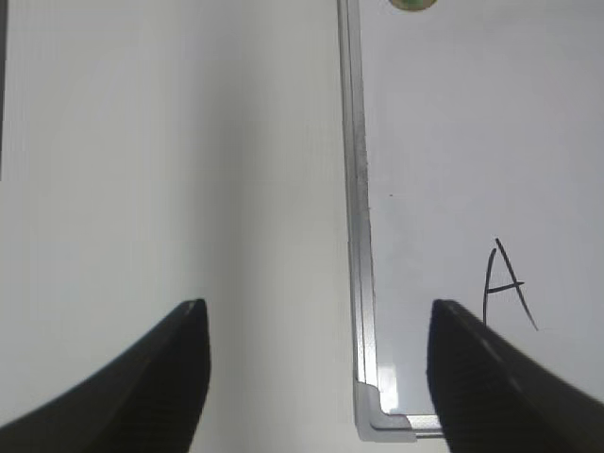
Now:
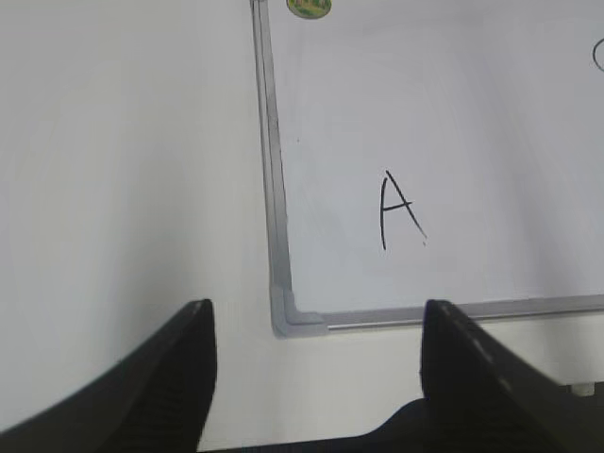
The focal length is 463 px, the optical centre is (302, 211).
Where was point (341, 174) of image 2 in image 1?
[441, 240]
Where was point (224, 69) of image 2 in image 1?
[301, 90]
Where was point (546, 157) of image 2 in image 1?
out of view
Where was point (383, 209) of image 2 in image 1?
[488, 290]
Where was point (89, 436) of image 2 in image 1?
on the gripper
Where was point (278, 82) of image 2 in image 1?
[369, 110]
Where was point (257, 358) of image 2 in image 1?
out of view
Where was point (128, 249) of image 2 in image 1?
hidden
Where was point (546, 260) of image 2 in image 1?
out of view
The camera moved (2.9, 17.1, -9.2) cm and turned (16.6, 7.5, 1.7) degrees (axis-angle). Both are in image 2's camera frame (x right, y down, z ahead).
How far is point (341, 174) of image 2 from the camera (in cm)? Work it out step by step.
In image 1: (441, 240)
Lens distortion: small
Without the rotation = (441, 240) rotated by (-16.6, -7.5, -1.7) degrees = (386, 375)
Shift in y = 375 - 174 = 201 px
Pixels from centre = 375 - 211 = 164 px
Depth = (focal length * move down - pixels from centre * move ahead) / shift = (463 * 17.1 - 164 * (-9.2)) / 201 = (7917.3 - (-1508.8)) / 201 = 9426.1 / 201 = 46.9 cm
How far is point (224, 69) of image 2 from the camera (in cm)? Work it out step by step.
In image 1: (301, 90)
Lens distortion: small
Without the rotation = (301, 90) rotated by (-16.6, -7.5, -1.7) degrees = (239, 227)
Shift in y = 227 - 69 = 158 px
Pixels from centre = 227 - 211 = 16 px
Depth = (focal length * move down - pixels from centre * move ahead) / shift = (463 * 17.1 - 16 * (-9.2)) / 158 = (7917.3 - (-147.2)) / 158 = 8064.5 / 158 = 51.0 cm
